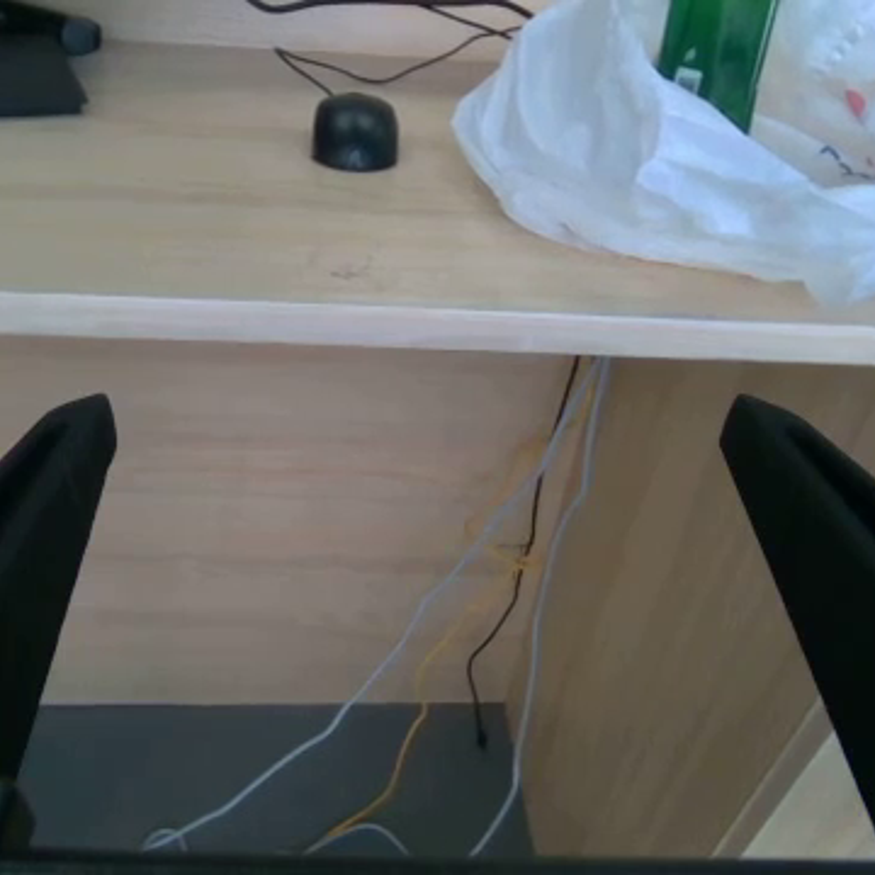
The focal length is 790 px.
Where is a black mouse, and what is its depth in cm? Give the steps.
Pixel: (353, 120)
Edge pixels: (314, 132), (397, 132)
Apparent size = 397 − 314 = 83 px
Real size ≈ 4.8 cm
Depth = focal length × real size ÷ apparent size = 790 × 4.8 ÷ 83 = 45.7 cm
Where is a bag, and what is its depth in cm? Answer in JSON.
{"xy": [732, 198], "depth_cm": 30.2}
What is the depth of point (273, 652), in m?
1.197
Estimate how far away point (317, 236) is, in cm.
37.5
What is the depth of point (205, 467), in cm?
96.1
